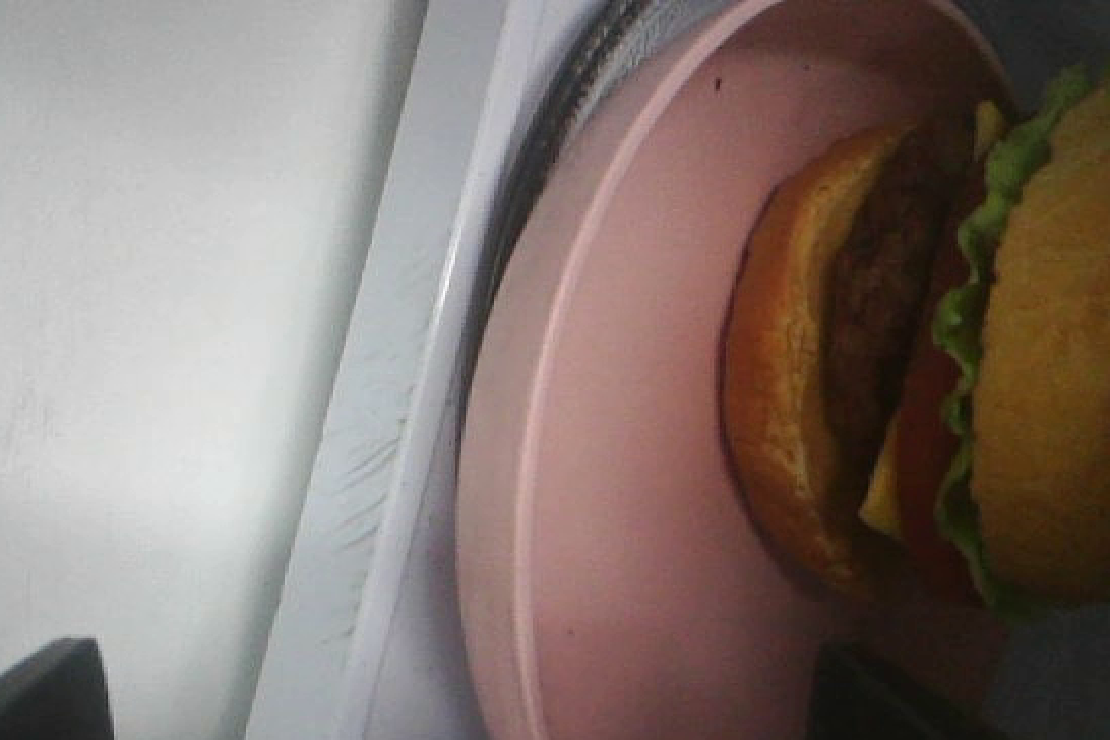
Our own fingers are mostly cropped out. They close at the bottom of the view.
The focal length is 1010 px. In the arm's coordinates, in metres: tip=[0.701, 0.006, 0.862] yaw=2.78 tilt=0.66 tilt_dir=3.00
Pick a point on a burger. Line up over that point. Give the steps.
Burger: at (915, 395)
Where the gripper would land: (126, 503)
Offset right in the image: about 0.114 m
Offset up in the image: about 0.025 m
Image right, in the arm's axes = (cos(yaw), sin(yaw)) = (cos(2.78), sin(2.78)) = (-0.935, 0.354)
Image up, in the arm's axes = (-sin(yaw), cos(yaw)) = (-0.354, -0.935)
Move = offset right * image right + offset up * image up = 0.114 * (-0.935, 0.354) + 0.025 * (-0.354, -0.935) = (-0.115, 0.017) m
Target = tip + move = (0.701, 0.006) + (-0.115, 0.017) = (0.586, 0.023) m
Length of the move = sqrt((-0.115)^2 + 0.017^2) = 0.116 m
Already lined up (within 0.02 m)? 0.116 >= 0.02, so no
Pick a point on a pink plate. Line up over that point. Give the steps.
Pink plate: at (645, 641)
Where the gripper would land: (126, 503)
Offset right in the image: about 0.096 m
Offset up in the image: about -0.036 m
Image right, in the arm's axes = (cos(yaw), sin(yaw)) = (cos(2.78), sin(2.78)) = (-0.935, 0.354)
Image up, in the arm's axes = (-sin(yaw), cos(yaw)) = (-0.354, -0.935)
Move = offset right * image right + offset up * image up = 0.096 * (-0.935, 0.354) + (-0.036) * (-0.354, -0.935) = (-0.077, 0.068) m
Target = tip + move = (0.701, 0.006) + (-0.077, 0.068) = (0.624, 0.074) m
Length of the move = sqrt((-0.077)^2 + 0.068^2) = 0.103 m
Already lined up (within 0.02 m)? 0.103 >= 0.02, so no
